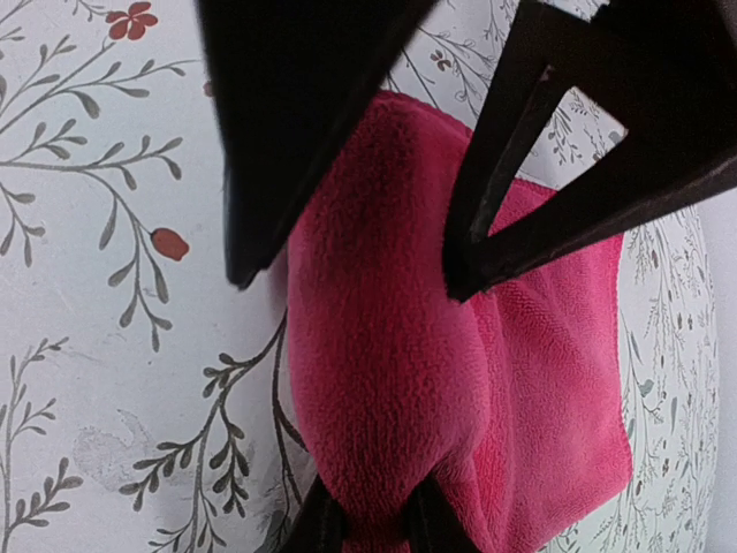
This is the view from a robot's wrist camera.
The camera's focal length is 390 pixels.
How far is the point at [318, 218] to the point at [115, 158], in cm? Reply in plain English.

The point at [318, 218] and the point at [115, 158] sit about 6.5 cm from each other.

At what distance from the camera does the point at [440, 379] appear, in cm? Reply in plain English.

The range from the camera to the point at [440, 379] is 7.6 cm.

is the camera less than 10 cm away from the point at [361, 154]

Yes.

Estimate the camera's range to the point at [584, 493]. I need it in cm. Reply in plain English.

The camera depth at the point at [584, 493] is 14.3 cm.

Give the depth of the point at [135, 250] relative to the camera. I need it in cm. Reply in plain English.

The distance from the camera to the point at [135, 250] is 9.2 cm.

Range to the point at [318, 218], in cm? Reply in plain English.

The z-distance from the camera to the point at [318, 218] is 8.3 cm.

